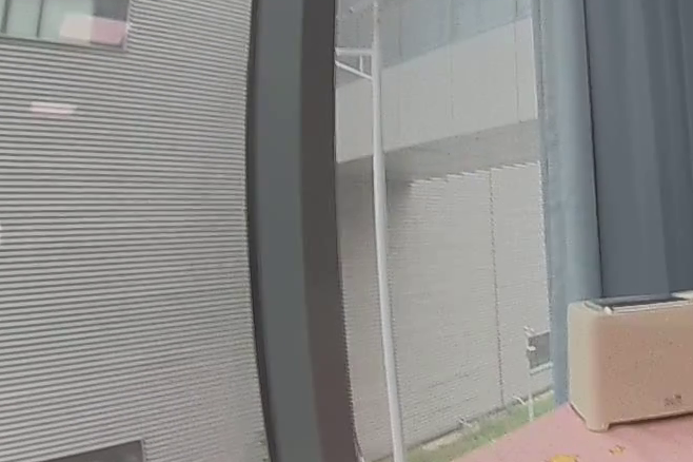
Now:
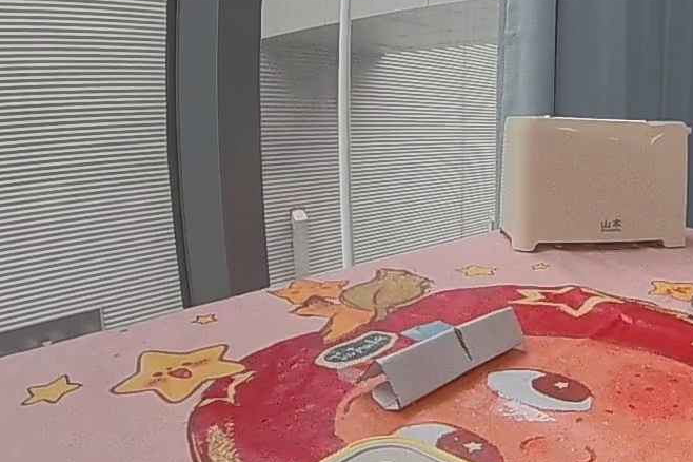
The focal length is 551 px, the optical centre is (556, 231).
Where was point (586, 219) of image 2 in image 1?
[650, 397]
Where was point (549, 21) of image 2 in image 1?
[589, 188]
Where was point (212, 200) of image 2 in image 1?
[303, 392]
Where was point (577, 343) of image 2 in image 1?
out of view
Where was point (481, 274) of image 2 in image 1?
out of view
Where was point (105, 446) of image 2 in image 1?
out of view
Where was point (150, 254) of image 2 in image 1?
[242, 438]
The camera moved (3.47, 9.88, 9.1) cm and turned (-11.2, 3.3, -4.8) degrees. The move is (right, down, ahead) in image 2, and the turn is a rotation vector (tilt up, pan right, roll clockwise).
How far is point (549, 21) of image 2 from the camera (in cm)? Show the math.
Same point in image 1: (589, 188)
Lens distortion: too large to triangulate
Depth ≈ 105.4 cm
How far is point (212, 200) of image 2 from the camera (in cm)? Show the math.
Same point in image 1: (303, 392)
Lens distortion: too large to triangulate
Depth ≈ 68.1 cm
